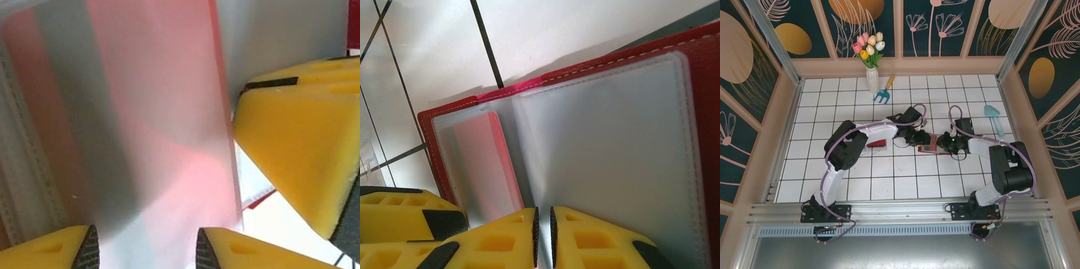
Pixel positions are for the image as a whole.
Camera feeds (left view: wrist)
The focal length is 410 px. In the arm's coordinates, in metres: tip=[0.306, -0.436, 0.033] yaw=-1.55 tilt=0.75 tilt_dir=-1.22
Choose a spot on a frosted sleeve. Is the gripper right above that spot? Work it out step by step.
Frosted sleeve: at (123, 156)
Spot straight below the gripper: (124, 230)
Offset right in the image ≈ -0.001 m
Offset up in the image ≈ 0.020 m
Image right, in the arm's axes = (cos(yaw), sin(yaw)) = (cos(-1.55), sin(-1.55)) = (0.021, -1.000)
Image up, in the arm's axes = (-sin(yaw), cos(yaw)) = (1.000, 0.021)
Move = offset right × image right + offset up × image up = -0.001 × (0.021, -1.000) + 0.020 × (1.000, 0.021) = (0.020, 0.001) m
Goal = tip + move = (0.306, -0.436) + (0.020, 0.001) = (0.326, -0.435) m
Distance to move = √(0.020² + 0.001²) = 0.02002 m
Lined up (within 0.02 m)? 0.02002 ≥ 0.02, so no
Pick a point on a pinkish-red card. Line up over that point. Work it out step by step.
Pinkish-red card: at (164, 52)
Spot straight below the gripper: (124, 230)
Offset right in the image ≈ 0.012 m
Offset up in the image ≈ 0.043 m
Image right, in the arm's axes = (cos(yaw), sin(yaw)) = (cos(-1.55), sin(-1.55)) = (0.021, -1.000)
Image up, in the arm's axes = (-sin(yaw), cos(yaw)) = (1.000, 0.021)
Move = offset right × image right + offset up × image up = 0.012 × (0.021, -1.000) + 0.043 × (1.000, 0.021) = (0.043, -0.011) m
Goal = tip + move = (0.306, -0.436) + (0.043, -0.011) = (0.349, -0.447) m
Distance to move = √(0.043² + (-0.011)²) = 0.044 m
Lined up already (within 0.02 m)? 0.044 ≥ 0.02, so no
